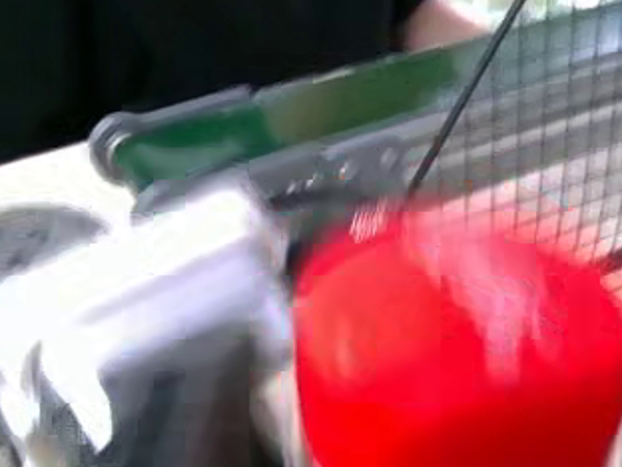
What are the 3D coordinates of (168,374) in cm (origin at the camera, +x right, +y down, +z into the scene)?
(-1.5, 1.5, 8.5)

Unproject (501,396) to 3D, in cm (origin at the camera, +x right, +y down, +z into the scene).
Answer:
(1.6, 1.3, 6.3)

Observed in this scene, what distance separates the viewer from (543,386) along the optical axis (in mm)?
63

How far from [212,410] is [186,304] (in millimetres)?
46

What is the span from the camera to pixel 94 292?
117mm

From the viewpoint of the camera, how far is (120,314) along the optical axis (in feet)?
0.383

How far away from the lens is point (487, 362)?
0.211ft

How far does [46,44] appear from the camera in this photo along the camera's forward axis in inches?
26.92

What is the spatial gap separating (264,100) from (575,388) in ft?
1.293

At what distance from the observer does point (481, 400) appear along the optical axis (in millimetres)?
63

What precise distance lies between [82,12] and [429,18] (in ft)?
1.405

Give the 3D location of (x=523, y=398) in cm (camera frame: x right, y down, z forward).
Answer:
(1.8, 1.4, 6.3)

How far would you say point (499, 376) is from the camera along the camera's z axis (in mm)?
63

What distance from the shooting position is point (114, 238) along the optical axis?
12.8 cm

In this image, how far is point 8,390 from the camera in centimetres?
11.4

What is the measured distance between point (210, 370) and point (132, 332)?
0.035 metres

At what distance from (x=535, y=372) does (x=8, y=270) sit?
173 mm
